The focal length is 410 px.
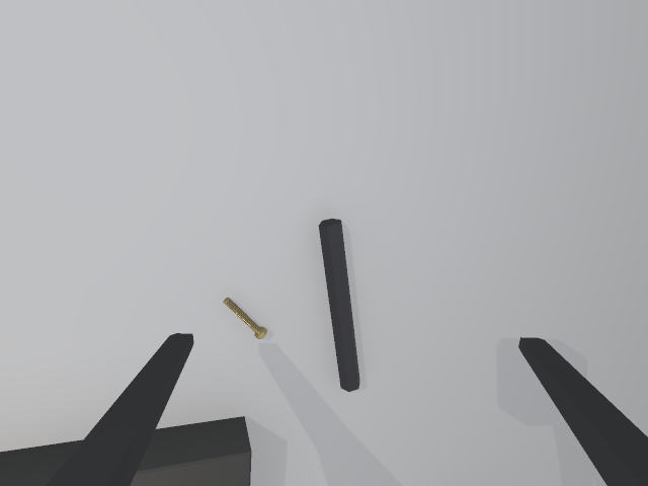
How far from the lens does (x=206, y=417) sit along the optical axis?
17.7cm

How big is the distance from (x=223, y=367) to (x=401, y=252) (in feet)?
0.299

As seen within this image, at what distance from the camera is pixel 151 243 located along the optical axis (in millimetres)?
149

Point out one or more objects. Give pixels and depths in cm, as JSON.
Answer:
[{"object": "bolt", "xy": [246, 319], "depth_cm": 16.6}]

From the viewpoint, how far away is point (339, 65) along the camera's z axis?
0.152 m

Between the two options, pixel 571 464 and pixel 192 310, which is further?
pixel 571 464

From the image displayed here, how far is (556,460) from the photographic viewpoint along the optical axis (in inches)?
10.51

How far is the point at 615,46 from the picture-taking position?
7.38 inches

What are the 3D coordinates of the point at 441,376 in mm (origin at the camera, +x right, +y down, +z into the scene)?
(61, 69, 214)

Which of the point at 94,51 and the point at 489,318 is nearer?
the point at 94,51

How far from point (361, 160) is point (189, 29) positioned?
2.99 inches

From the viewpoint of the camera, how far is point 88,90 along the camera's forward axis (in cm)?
13.0

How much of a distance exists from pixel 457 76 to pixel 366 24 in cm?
4.4

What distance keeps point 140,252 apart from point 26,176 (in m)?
0.042

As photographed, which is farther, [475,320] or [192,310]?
[475,320]

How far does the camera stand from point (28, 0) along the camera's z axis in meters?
0.119

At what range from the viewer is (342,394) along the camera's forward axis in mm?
197

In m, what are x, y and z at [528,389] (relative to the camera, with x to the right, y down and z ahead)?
(0.118, 0.084, 0.238)
